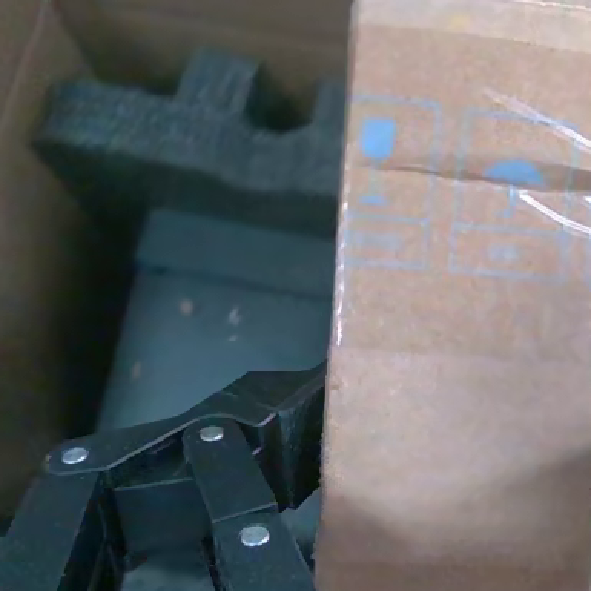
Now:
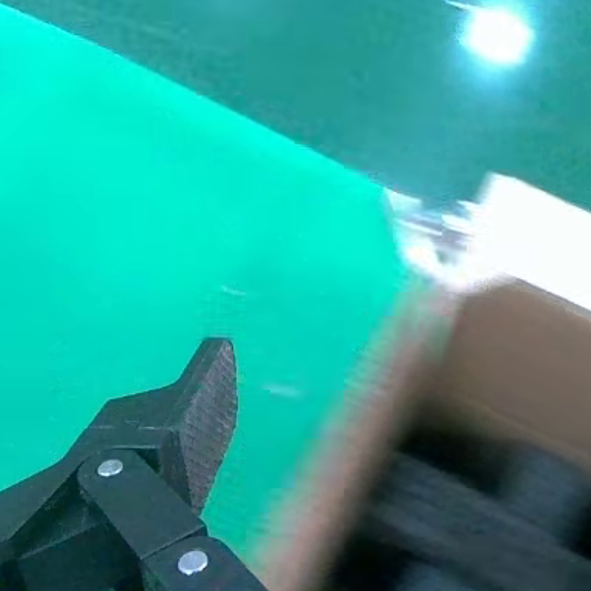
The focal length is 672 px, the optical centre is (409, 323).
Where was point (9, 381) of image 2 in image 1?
out of view
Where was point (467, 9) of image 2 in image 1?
out of view
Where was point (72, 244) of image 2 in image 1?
out of view
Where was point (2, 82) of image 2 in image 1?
out of view
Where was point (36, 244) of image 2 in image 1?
out of view
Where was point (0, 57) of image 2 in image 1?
out of view
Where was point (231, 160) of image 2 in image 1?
out of view
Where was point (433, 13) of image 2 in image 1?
out of view
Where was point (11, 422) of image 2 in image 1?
out of view
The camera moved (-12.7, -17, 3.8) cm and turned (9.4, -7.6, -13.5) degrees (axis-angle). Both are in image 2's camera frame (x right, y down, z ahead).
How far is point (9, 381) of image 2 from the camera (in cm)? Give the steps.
Match in image 1: out of view, so can't triangulate
Depth by eye ≈ 45.4 cm
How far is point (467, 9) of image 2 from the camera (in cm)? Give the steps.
Match in image 1: out of view, so can't triangulate
Depth by eye ≈ 58.9 cm
